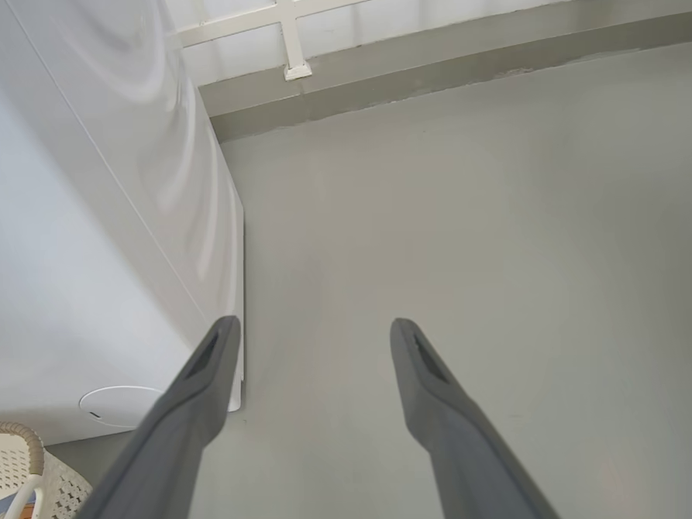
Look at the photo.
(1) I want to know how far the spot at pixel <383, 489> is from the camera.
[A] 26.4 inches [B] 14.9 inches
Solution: B
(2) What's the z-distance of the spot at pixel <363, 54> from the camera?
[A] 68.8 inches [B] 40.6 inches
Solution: B
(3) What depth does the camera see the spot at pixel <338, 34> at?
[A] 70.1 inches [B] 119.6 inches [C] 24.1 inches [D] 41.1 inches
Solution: D
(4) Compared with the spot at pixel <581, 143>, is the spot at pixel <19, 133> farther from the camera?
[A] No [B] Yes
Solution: A
